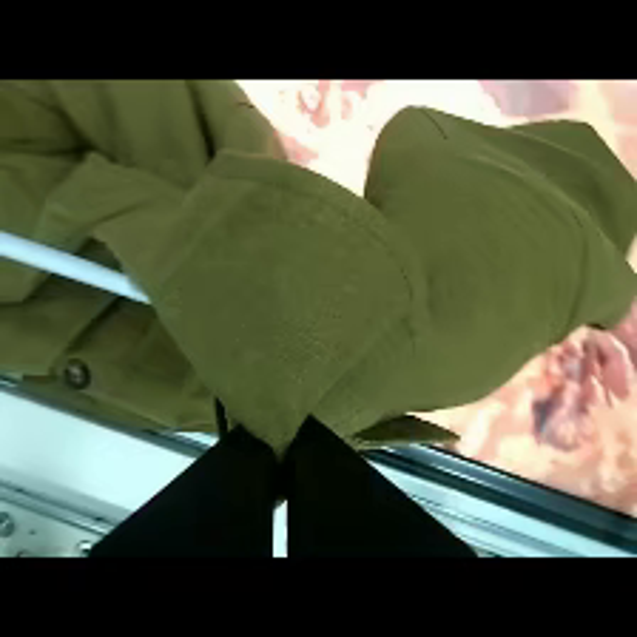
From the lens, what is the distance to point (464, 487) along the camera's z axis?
518mm

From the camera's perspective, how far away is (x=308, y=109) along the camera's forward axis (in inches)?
18.66

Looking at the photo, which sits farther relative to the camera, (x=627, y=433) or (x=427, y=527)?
(x=627, y=433)

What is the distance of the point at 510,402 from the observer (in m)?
0.50

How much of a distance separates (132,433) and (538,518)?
0.33 m

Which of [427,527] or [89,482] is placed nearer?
[427,527]

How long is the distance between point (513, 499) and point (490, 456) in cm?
3.9

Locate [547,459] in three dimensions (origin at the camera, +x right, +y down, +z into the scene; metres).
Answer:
(0.210, 0.083, 0.507)

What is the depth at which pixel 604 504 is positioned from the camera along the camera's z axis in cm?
50.7

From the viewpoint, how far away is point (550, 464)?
0.51 metres

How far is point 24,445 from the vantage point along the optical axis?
0.55 metres

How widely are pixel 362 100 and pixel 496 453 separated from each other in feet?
0.94

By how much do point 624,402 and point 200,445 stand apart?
0.33 m

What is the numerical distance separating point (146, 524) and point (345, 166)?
1.242ft

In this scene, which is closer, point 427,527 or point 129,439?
point 427,527

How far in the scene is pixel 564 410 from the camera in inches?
19.65

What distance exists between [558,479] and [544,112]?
0.27 m

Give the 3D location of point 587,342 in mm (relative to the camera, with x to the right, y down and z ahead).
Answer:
(232, -7, 488)

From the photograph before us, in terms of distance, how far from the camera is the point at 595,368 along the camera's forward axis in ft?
1.61

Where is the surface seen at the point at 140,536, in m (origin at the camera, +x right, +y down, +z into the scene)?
(-0.030, 0.041, 0.145)

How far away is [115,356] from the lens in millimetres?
502
